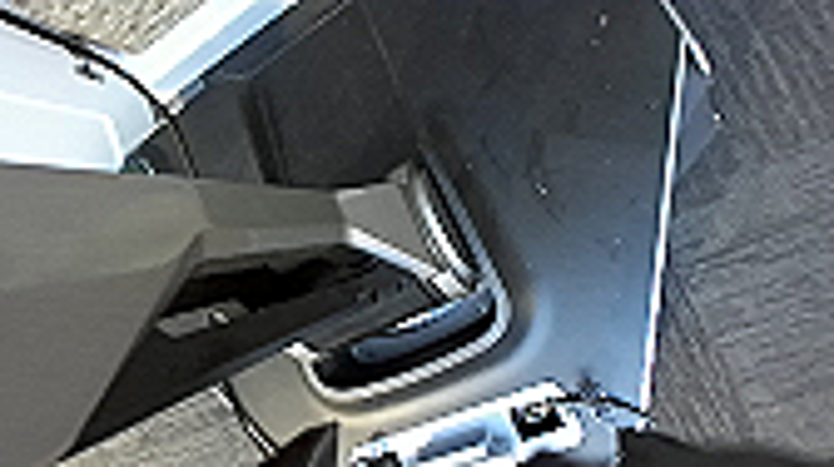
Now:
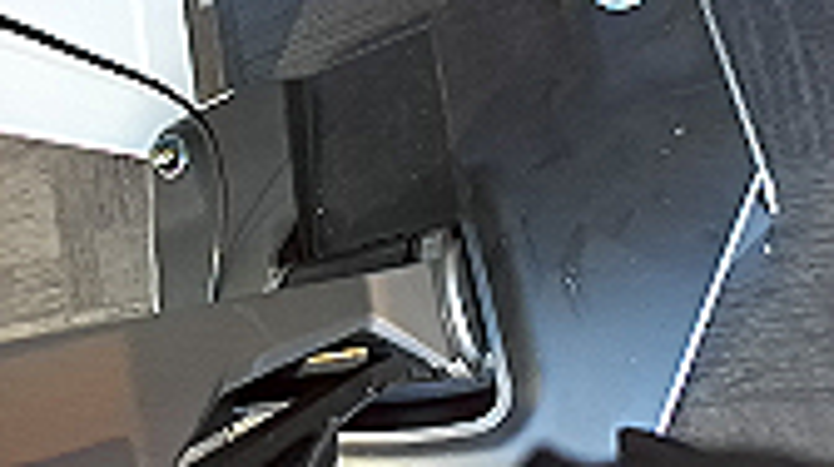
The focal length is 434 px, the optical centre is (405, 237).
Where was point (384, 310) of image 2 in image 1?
[358, 220]
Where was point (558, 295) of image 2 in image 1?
[531, 202]
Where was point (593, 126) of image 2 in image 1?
[525, 38]
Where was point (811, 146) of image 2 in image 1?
[737, 26]
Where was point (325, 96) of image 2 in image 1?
[274, 86]
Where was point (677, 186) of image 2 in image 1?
[614, 70]
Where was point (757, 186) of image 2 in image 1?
[684, 50]
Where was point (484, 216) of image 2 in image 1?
[445, 148]
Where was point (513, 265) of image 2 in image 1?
[483, 186]
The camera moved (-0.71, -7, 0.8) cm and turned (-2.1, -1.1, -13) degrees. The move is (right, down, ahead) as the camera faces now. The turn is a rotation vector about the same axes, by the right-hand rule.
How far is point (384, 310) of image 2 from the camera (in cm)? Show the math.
Same point in image 1: (358, 220)
Lens distortion: small
Without the rotation = (358, 220) rotated by (2.1, 1.1, 13) degrees = (373, 195)
Parallax in y = 195 - 310 = -115 px
Pixels from centre = 195 - 237 = -42 px
Depth = (focal length * move down - pixels from centre * move ahead) / parallax = (434 * (-7) - (-42) * 0.8) / (-115) = (-3038 - (-33.6)) / (-115) = -3004.4 / (-115) = 26.1 cm
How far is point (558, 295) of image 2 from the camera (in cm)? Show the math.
Same point in image 1: (531, 202)
Lens distortion: small
Without the rotation = (531, 202) rotated by (2.1, 1.1, 13) degrees = (547, 216)
Parallax in y = 216 - 295 = -79 px
Pixels from centre = 216 - 237 = -21 px
Depth = (focal length * move down - pixels from centre * move ahead) / parallax = (434 * (-7) - (-21) * 0.8) / (-79) = (-3038 - (-16.8)) / (-79) = -3021.2 / (-79) = 38.2 cm
